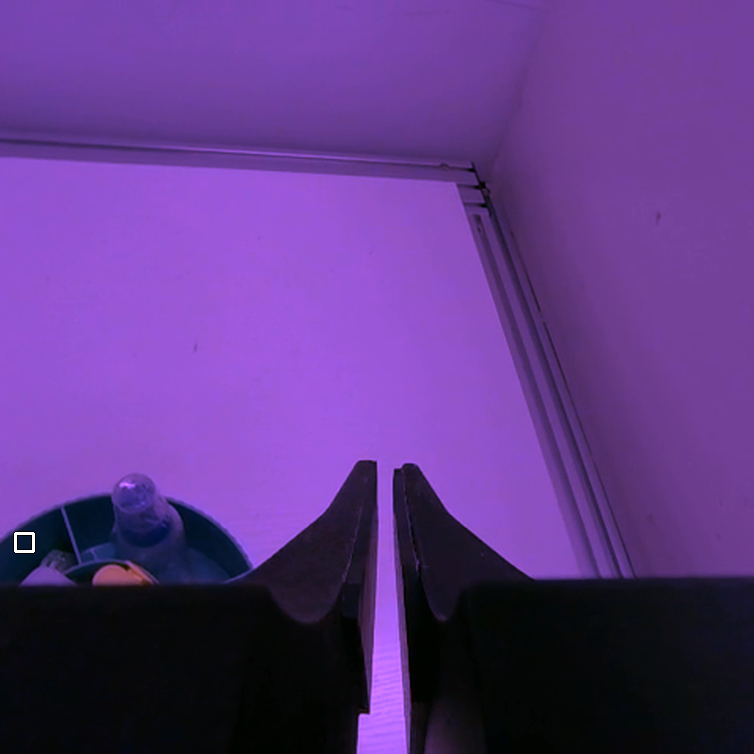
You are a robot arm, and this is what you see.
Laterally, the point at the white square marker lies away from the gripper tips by 18.7 cm left.
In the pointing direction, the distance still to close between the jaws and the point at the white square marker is 6.5 cm.
